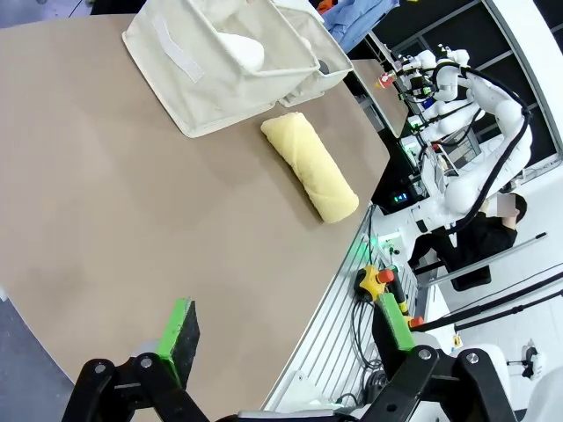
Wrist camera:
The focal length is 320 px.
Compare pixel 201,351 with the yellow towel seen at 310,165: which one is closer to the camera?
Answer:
pixel 201,351
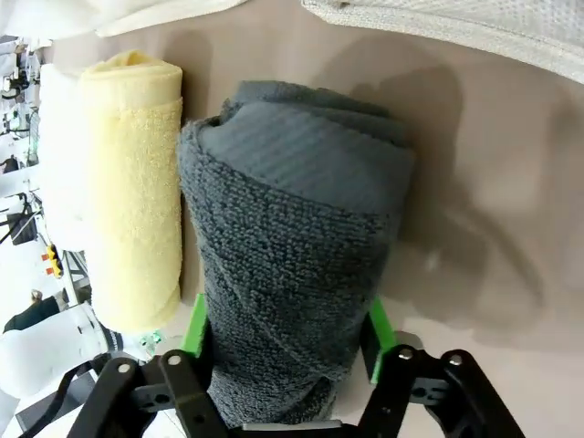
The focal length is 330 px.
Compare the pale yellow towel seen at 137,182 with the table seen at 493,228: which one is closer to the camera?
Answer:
the table
